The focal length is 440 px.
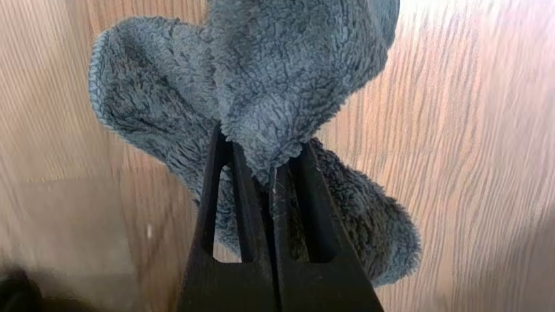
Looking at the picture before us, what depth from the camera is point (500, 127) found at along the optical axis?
511 mm

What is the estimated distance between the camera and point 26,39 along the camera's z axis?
424 mm

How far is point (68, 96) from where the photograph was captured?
0.454m

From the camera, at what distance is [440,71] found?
480 mm

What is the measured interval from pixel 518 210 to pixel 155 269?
0.450 metres

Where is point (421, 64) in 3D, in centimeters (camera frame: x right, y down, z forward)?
(14.7, -9.7, 47.4)

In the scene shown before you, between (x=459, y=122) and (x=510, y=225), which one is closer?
(x=459, y=122)

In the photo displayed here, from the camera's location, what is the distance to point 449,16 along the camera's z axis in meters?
0.456

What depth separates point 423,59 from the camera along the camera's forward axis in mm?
473

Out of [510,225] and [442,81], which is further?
[510,225]

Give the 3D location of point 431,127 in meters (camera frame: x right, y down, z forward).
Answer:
(0.166, -0.034, 0.505)

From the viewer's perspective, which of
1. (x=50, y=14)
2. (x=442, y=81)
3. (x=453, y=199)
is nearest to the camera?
(x=50, y=14)

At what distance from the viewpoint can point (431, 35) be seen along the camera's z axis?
46.3 cm

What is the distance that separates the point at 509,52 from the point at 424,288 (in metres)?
0.309

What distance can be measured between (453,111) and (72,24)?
0.414 m

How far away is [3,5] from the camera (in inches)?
16.04

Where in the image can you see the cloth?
[288, 30]

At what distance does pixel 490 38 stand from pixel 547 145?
14.6cm
